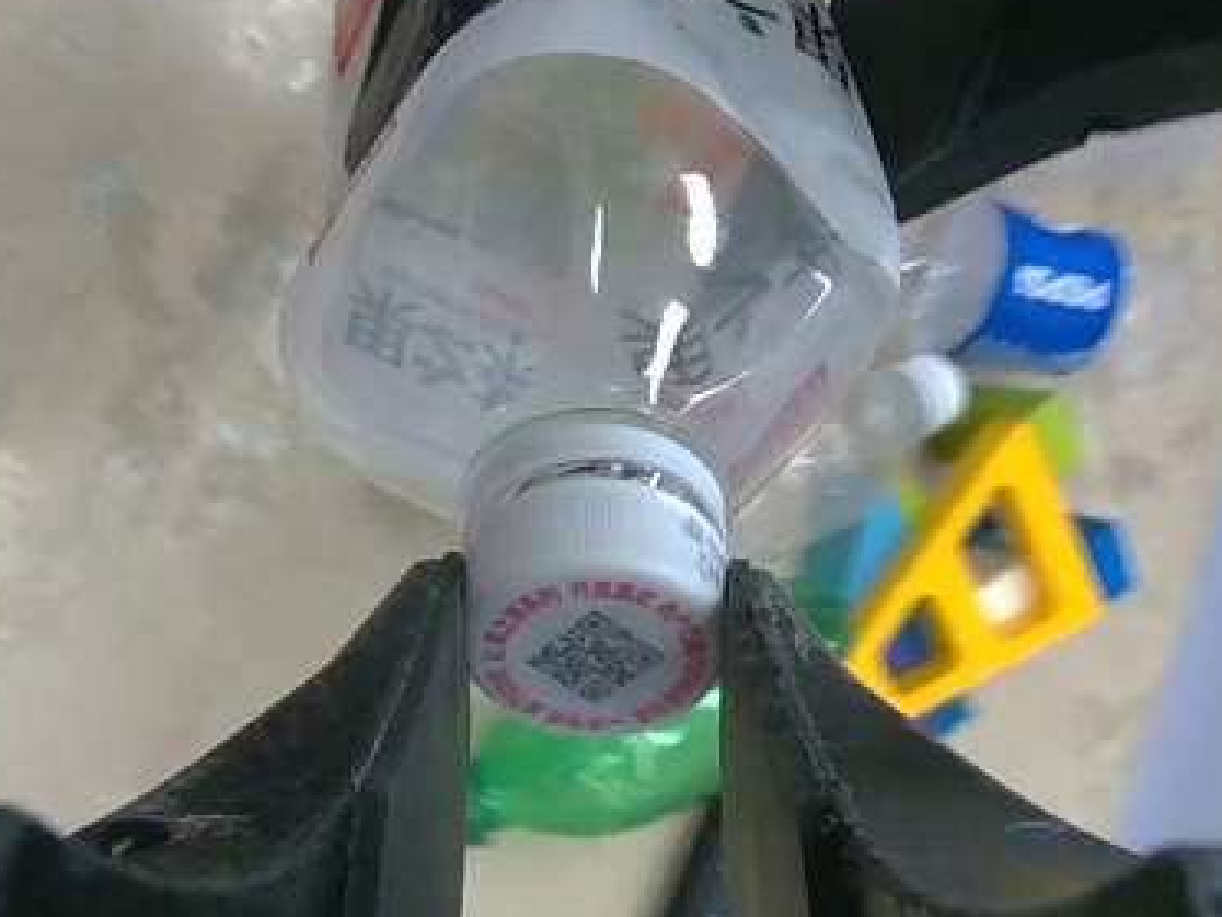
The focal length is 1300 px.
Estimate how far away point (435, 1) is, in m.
0.17
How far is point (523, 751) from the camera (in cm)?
9.1
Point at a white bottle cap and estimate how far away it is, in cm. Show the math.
Location: (596, 514)
Edges: (594, 415), (594, 731)
Span in pixels = 731 - 415 = 316 px
Physical span ≈ 3.5 cm
Depth = focal length * physical span / span in pixels = 1300 * 3.5 / 316 = 14.4 cm
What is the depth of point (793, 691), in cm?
10.5
